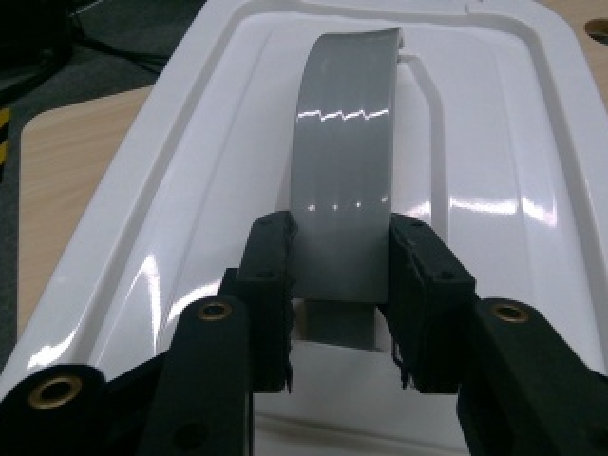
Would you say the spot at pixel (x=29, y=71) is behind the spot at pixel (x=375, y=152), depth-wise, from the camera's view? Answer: yes
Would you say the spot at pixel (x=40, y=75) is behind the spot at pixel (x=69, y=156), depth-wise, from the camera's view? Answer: yes
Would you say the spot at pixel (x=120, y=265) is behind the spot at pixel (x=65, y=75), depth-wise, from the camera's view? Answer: no
